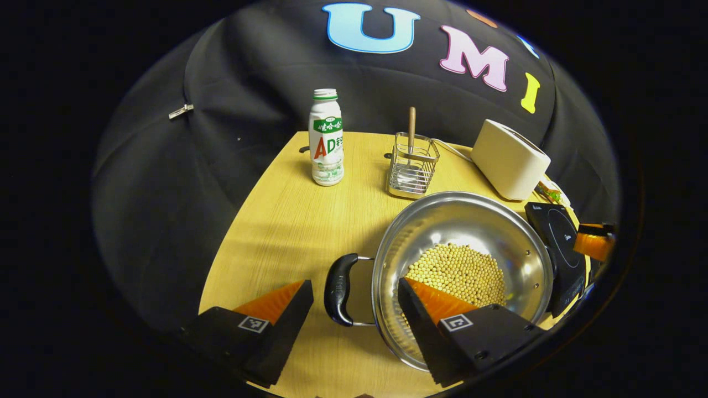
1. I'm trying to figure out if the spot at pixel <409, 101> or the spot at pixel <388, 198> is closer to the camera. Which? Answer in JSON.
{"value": "spot at pixel <388, 198>"}
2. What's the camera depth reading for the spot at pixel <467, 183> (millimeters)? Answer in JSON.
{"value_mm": 364}
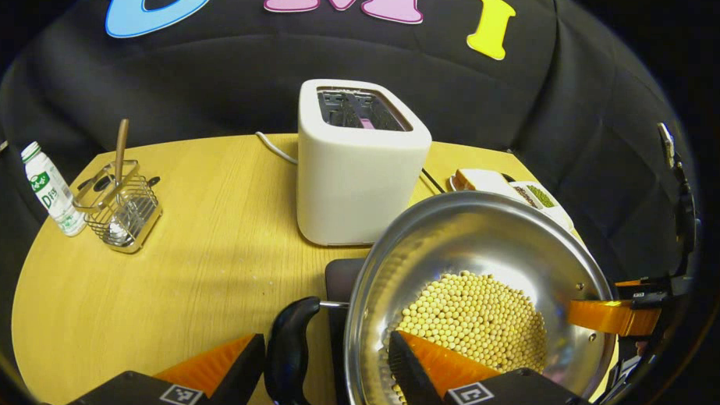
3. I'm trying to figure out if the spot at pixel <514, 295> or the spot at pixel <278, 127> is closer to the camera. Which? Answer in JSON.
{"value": "spot at pixel <514, 295>"}
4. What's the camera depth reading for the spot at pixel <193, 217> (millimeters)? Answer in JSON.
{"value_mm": 304}
